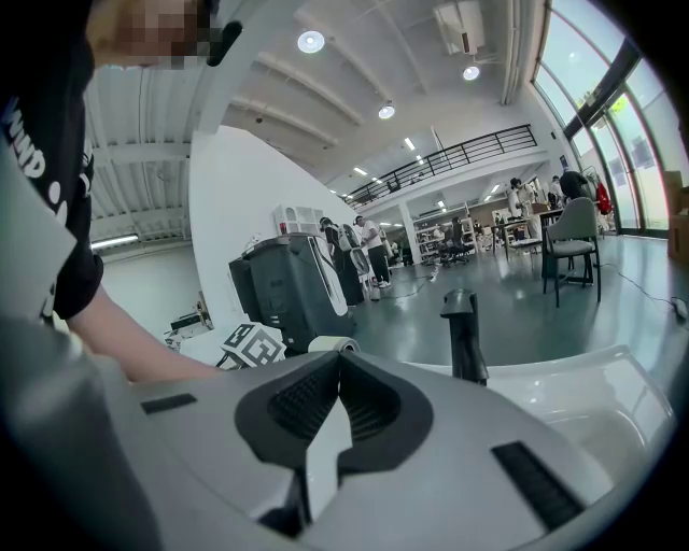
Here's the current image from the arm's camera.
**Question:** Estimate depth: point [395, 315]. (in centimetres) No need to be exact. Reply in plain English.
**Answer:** The distance from the camera to point [395, 315] is 172 centimetres.

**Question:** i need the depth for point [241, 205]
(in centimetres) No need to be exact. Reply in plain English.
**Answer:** Point [241, 205] appears at a camera distance of 197 centimetres.

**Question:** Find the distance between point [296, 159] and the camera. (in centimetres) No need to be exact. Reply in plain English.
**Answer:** The camera is separated from point [296, 159] by 576 centimetres.

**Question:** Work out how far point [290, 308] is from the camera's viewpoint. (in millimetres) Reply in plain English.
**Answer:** Point [290, 308] lies at roughly 1132 millimetres from the camera.

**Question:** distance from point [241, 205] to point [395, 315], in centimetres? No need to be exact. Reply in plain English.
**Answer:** Point [395, 315] lies at a distance from point [241, 205] of about 247 centimetres.

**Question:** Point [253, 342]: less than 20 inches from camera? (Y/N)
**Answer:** Y

